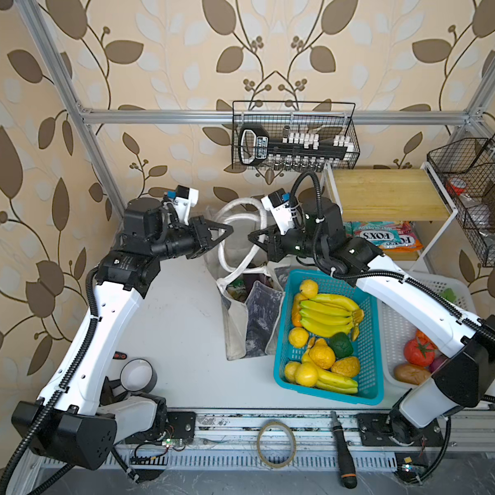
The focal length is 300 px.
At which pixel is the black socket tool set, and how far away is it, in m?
(298, 152), 0.849 m
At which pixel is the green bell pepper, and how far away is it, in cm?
(340, 342), 83.3 cm
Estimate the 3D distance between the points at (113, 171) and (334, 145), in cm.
78.7
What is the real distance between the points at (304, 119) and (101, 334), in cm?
80.1
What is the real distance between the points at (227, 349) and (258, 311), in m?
0.174
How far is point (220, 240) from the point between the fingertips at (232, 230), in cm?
4.7
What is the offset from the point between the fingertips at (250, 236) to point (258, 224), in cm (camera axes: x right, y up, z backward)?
2.0, 2.7, 4.0
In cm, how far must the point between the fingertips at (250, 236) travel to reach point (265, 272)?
9.6
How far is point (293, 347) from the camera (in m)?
0.882
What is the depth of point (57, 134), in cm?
85.5
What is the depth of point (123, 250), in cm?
53.4
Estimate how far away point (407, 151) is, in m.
1.046
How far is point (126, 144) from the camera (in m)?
1.029
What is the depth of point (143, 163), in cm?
108.9
